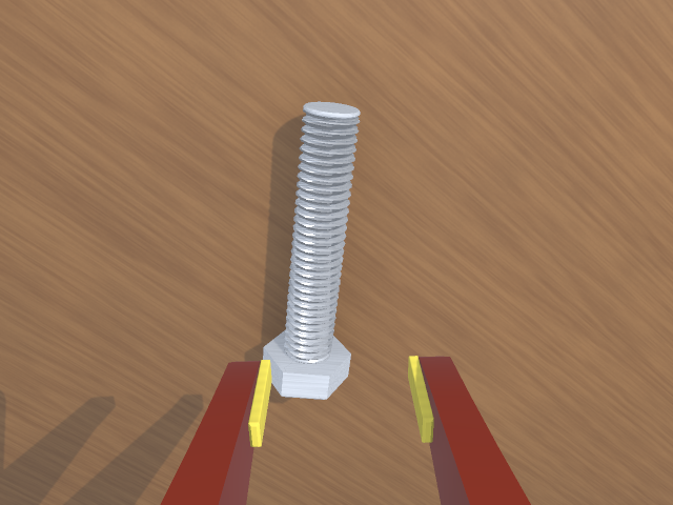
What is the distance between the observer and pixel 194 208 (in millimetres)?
218

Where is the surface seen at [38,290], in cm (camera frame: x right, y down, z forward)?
(-12.4, 1.6, 23.2)

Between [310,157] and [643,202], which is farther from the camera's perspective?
[643,202]

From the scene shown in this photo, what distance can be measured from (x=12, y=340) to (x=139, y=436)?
72 millimetres

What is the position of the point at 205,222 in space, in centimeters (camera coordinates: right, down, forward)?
(-5.2, -1.2, 22.0)

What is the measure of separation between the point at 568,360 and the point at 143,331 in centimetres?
18.9

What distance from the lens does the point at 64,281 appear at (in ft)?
0.757

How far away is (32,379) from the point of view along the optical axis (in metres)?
0.252

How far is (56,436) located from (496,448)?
9.87 inches

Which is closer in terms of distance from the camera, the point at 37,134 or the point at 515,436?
the point at 37,134

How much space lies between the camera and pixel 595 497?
29.0 cm

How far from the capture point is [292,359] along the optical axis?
0.221 metres

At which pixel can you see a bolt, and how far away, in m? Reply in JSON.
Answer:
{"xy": [317, 257], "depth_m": 0.202}

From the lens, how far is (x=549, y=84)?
0.200m

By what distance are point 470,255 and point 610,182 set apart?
0.060 m

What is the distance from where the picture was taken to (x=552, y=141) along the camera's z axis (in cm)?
20.9

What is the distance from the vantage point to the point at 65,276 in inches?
9.04
